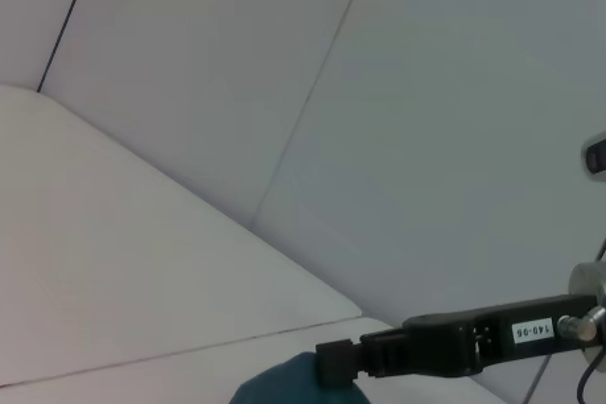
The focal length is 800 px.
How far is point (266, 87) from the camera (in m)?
0.983
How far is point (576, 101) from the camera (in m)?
0.808
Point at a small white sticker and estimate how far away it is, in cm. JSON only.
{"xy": [528, 330], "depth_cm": 46.0}
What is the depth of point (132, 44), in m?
1.072
